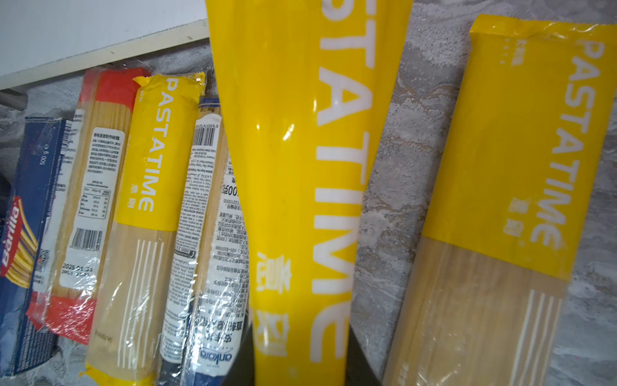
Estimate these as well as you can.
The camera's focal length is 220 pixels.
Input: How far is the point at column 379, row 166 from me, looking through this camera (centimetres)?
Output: Approximately 18.6 centimetres.
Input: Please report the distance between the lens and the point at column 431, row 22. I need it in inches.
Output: Approximately 7.4 inches.
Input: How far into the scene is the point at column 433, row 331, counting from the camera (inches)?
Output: Approximately 5.7 inches.
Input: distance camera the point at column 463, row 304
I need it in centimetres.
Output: Approximately 14.0 centimetres.
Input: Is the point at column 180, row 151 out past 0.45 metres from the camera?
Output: No.
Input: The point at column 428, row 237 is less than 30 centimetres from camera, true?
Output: Yes.
